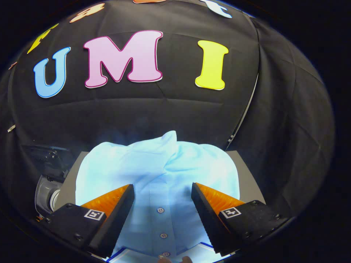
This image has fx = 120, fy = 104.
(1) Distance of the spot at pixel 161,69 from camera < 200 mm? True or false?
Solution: False
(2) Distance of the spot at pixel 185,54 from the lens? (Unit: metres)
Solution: 0.404 m or so.
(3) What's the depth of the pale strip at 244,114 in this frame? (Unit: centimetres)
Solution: I'd say 62.4 cm.
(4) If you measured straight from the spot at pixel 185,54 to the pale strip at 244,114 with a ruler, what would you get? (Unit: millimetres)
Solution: roughly 496 mm
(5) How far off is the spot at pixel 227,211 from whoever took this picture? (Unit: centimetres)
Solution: Around 6.5 cm.
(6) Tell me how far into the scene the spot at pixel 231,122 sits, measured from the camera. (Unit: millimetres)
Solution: The camera is 649 mm from the spot at pixel 231,122.
